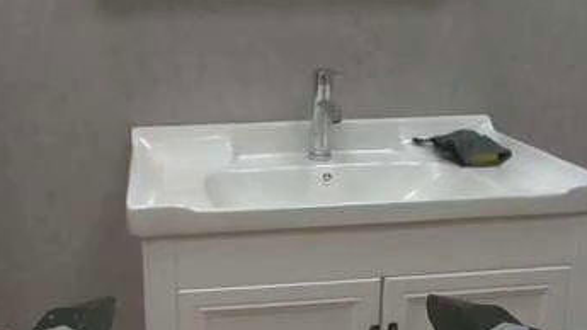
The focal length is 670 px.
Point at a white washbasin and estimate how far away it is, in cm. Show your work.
Location: (222, 179)
Edges: (129, 183), (561, 160)
Span in pixels = sqrt((561 - 129)^2 + (183 - 160)^2) = 433 px
Real span: about 78.8 cm
Distance from the camera = focal length * real span / span in pixels = 670 * 78.8 / 433 = 121.9 cm
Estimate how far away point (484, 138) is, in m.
1.39
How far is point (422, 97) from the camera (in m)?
1.51
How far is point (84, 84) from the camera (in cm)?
140.4
